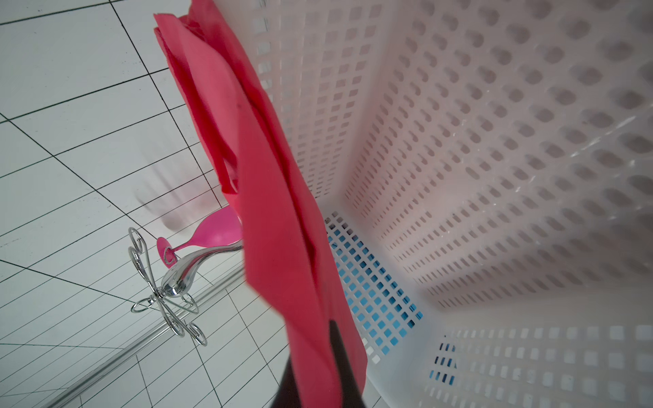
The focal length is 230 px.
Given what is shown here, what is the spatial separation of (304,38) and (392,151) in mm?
115

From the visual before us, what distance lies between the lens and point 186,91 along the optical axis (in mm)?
119

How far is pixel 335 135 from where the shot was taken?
219 mm

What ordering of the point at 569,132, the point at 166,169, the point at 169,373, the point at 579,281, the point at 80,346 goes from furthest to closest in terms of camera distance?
1. the point at 169,373
2. the point at 80,346
3. the point at 166,169
4. the point at 579,281
5. the point at 569,132

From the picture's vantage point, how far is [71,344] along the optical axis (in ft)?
1.931

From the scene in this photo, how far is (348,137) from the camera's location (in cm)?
23.2

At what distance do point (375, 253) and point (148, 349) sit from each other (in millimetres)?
916

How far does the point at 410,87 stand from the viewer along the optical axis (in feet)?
0.544

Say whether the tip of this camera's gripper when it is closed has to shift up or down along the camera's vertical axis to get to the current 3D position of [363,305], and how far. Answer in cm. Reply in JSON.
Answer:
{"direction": "down", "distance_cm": 6.8}

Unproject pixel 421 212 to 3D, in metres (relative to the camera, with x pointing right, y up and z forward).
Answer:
(0.097, -0.007, 0.215)

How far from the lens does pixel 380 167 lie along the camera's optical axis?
0.762ft

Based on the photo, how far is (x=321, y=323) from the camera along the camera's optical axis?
0.076 m

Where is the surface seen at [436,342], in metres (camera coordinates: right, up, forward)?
(0.126, -0.139, 0.244)

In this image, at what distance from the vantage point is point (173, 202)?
508mm

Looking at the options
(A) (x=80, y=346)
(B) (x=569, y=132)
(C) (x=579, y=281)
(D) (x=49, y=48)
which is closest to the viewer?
(B) (x=569, y=132)

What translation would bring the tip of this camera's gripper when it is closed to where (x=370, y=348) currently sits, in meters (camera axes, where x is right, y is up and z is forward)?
(0.059, -0.105, 0.169)

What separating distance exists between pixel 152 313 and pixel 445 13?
3.164ft

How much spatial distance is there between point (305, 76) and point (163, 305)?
1.453ft

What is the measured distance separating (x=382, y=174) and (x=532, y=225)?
12.1 cm

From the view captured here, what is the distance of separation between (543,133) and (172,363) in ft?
3.422

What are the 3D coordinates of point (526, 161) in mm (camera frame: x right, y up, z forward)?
(120, 23, 132)

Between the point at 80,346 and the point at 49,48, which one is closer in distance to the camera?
the point at 49,48

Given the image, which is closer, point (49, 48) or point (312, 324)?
point (312, 324)

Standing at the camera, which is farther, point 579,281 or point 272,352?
point 272,352

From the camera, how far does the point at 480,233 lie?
0.583 feet

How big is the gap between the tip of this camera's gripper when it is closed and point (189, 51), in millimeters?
133

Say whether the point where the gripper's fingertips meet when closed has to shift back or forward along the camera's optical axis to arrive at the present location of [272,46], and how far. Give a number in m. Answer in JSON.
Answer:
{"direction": "forward", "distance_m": 0.034}
